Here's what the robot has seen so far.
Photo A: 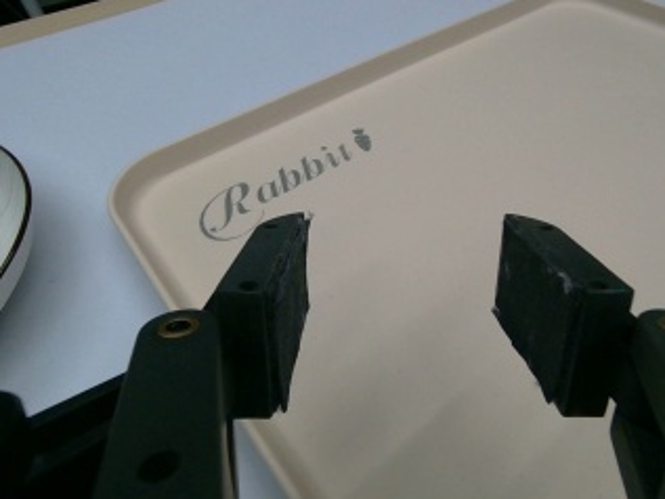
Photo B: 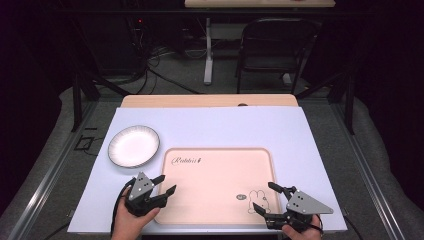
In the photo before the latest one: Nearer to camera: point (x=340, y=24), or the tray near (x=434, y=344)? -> The tray near (x=434, y=344)
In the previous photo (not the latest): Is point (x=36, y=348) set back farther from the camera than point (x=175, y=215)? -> No
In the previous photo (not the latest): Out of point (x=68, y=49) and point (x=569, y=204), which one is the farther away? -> Point (x=68, y=49)
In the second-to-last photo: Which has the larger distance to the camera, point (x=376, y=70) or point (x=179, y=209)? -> Point (x=376, y=70)
